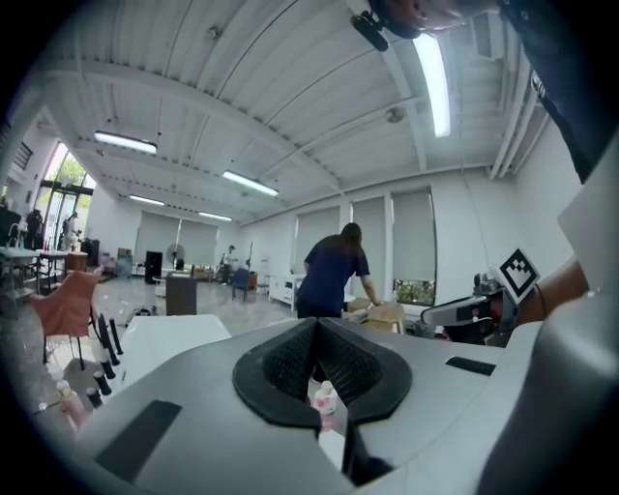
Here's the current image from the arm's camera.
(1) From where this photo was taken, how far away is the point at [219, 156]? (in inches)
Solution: I'd estimate 83.7 inches.
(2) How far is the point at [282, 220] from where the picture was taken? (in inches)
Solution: Estimated at 177.4 inches.
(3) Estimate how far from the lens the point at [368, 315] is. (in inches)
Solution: Maybe 52.6 inches.
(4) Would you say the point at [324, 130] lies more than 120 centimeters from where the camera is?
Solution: yes
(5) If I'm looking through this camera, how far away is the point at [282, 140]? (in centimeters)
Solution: About 184.7 centimeters.
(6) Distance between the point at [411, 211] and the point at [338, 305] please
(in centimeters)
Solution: Best guess: 239.7 centimeters.
